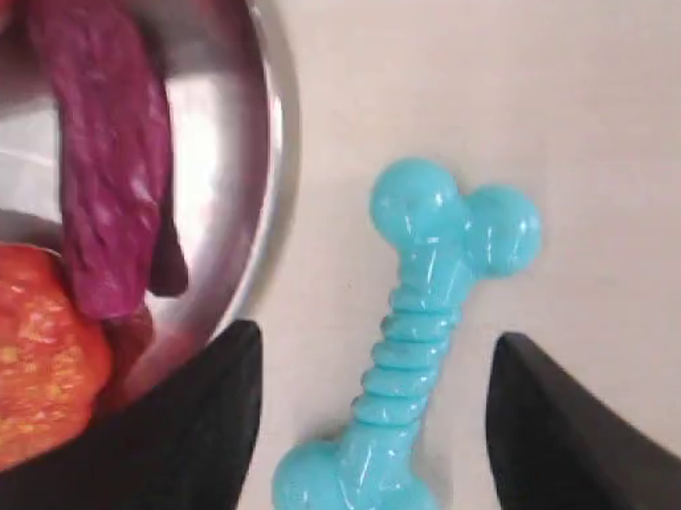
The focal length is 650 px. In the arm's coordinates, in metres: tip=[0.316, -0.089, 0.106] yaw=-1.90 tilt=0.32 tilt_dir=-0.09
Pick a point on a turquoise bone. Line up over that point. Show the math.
Turquoise bone: at (407, 364)
Spot straight below the gripper: (386, 283)
Error right in the picture ≈ 0.008 m
Error up in the picture ≈ -0.025 m
Picture right, in the arm's axes = (cos(yaw), sin(yaw)) = (cos(-1.90), sin(-1.90)) = (-0.323, -0.946)
Picture up, in the arm's axes = (-sin(yaw), cos(yaw)) = (0.946, -0.323)
Move = error right × picture right + error up × picture up = 0.008 × (-0.323, -0.946) + (-0.025) × (0.946, -0.323) = (-0.026, 0.001) m
Goal = tip + move = (0.316, -0.089) + (-0.026, 0.001) = (0.290, -0.088) m
Length of the move = √((-0.026)² + 0.001²) = 0.026 m
Already lined up (within 0.02 m)? 0.026 ≥ 0.02, so no
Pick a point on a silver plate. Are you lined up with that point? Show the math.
Silver plate: at (265, 117)
Spot straight below the gripper: (386, 283)
Error right in the picture ≈ -0.046 m
Error up in the picture ≈ 0.061 m
Picture right, in the arm's axes = (cos(yaw), sin(yaw)) = (cos(-1.90), sin(-1.90)) = (-0.323, -0.946)
Picture up, in the arm's axes = (-sin(yaw), cos(yaw)) = (0.946, -0.323)
Move = error right × picture right + error up × picture up = -0.046 × (-0.323, -0.946) + 0.061 × (0.946, -0.323) = (0.073, 0.024) m
Goal = tip + move = (0.316, -0.089) + (0.073, 0.024) = (0.389, -0.065) m
Length of the move = √(0.073² + 0.024²) = 0.077 m
Lined up (within 0.02 m)? 0.077 ≥ 0.02, so no
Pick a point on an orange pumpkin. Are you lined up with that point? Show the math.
Orange pumpkin: at (0, 364)
Spot straight below the gripper: (386, 283)
Error right in the picture ≈ -0.117 m
Error up in the picture ≈ -0.021 m
Picture right, in the arm's axes = (cos(yaw), sin(yaw)) = (cos(-1.90), sin(-1.90)) = (-0.323, -0.946)
Picture up, in the arm's axes = (-sin(yaw), cos(yaw)) = (0.946, -0.323)
Move = error right × picture right + error up × picture up = -0.117 × (-0.323, -0.946) + (-0.021) × (0.946, -0.323) = (0.018, 0.117) m
Goal = tip + move = (0.316, -0.089) + (0.018, 0.117) = (0.334, 0.028) m
Length of the move = √(0.018² + 0.117²) = 0.118 m
Lined up (within 0.02 m)? 0.118 ≥ 0.02, so no
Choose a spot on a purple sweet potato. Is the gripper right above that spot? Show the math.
Purple sweet potato: at (101, 143)
Spot straight below the gripper: (386, 283)
Error right in the picture ≈ -0.095 m
Error up in the picture ≈ 0.049 m
Picture right, in the arm's axes = (cos(yaw), sin(yaw)) = (cos(-1.90), sin(-1.90)) = (-0.323, -0.946)
Picture up, in the arm's axes = (-sin(yaw), cos(yaw)) = (0.946, -0.323)
Move = error right × picture right + error up × picture up = -0.095 × (-0.323, -0.946) + 0.049 × (0.946, -0.323) = (0.077, 0.074) m
Goal = tip + move = (0.316, -0.089) + (0.077, 0.074) = (0.393, -0.015) m
Length of the move = √(0.077² + 0.074²) = 0.107 m
Lined up (within 0.02 m)? 0.107 ≥ 0.02, so no
